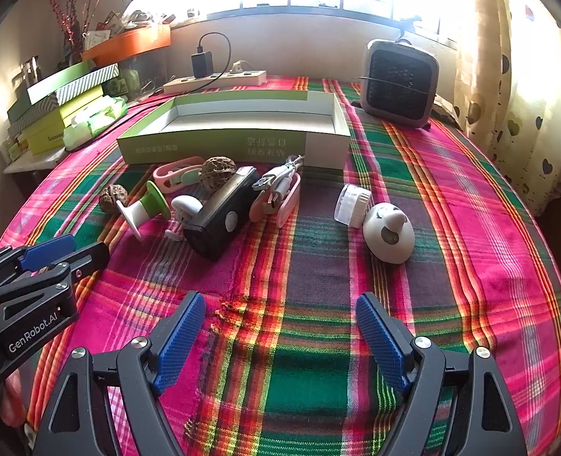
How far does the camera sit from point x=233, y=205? 14.0 cm
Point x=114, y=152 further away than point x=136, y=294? Yes
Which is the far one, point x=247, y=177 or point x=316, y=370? Point x=247, y=177
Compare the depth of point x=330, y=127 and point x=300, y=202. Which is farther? Point x=330, y=127
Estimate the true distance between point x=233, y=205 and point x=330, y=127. 19.2 cm
